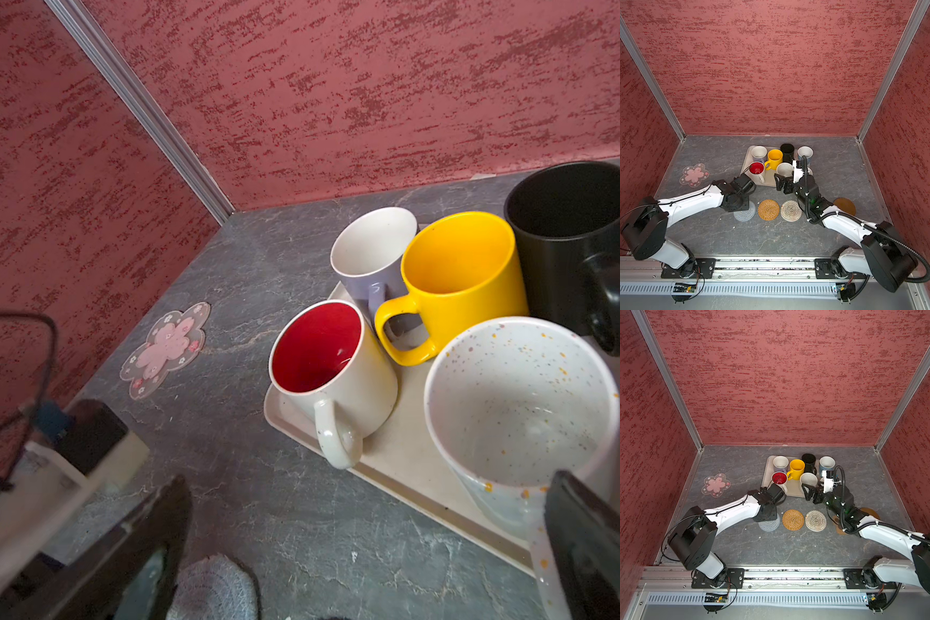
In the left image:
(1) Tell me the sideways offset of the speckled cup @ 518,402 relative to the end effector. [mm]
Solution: right: 112 mm
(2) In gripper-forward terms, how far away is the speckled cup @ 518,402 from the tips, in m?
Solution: 0.132 m
